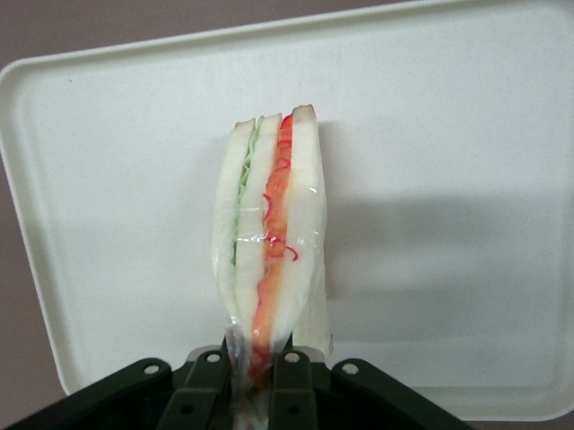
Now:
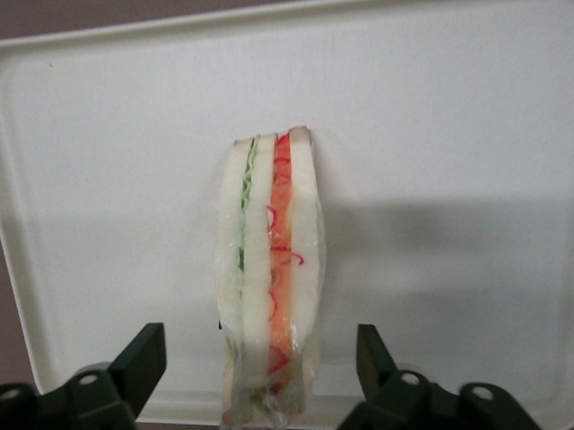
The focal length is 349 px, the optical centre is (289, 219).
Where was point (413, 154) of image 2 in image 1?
[417, 156]
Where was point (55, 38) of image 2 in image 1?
[74, 54]
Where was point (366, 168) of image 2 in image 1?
[372, 171]
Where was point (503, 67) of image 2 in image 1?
[500, 73]
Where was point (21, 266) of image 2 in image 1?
[45, 272]
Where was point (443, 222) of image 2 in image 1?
[446, 220]
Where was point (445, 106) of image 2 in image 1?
[446, 110]
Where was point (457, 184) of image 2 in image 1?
[459, 184]
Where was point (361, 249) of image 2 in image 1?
[370, 247]
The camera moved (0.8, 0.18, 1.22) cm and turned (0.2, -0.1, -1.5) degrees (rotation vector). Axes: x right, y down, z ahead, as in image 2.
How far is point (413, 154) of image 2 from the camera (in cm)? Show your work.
Same point in image 1: (417, 156)
Lens distortion: small
Corrected for the turn = (417, 156) rotated by (-0.2, 0.1, 1.5) degrees = (419, 161)
Disparity in y = 161 − 154 = 7 px, too small to triangulate
Depth ≈ 20.3 cm
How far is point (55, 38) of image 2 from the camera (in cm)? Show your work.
Same point in image 1: (74, 54)
Lens distortion: small
Corrected for the turn = (74, 54) rotated by (-0.2, 0.1, 1.5) degrees = (80, 50)
Disparity in x = 80 − 55 = 25 px
Pixels from centre = 80 − 289 = -209 px
Depth = (focal length × move right − pixels from centre × move ahead) / disparity = (349 × 0.8 − (-209) × 1.22) / 25 = (279.2 − (-254.98)) / 25 = 534.18 / 25 = 21.4 cm
